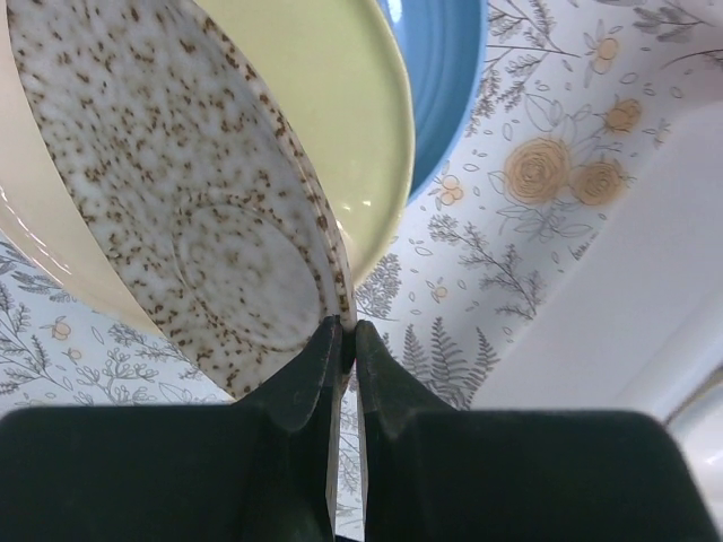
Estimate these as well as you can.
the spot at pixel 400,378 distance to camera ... 9.2 cm.
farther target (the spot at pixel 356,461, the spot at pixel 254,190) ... The spot at pixel 356,461.
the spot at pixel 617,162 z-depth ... 26.0 cm.
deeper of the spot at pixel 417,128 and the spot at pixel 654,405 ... The spot at pixel 417,128.
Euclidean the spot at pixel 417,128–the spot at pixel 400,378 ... 16.0 cm.
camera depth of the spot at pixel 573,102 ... 24.4 cm.
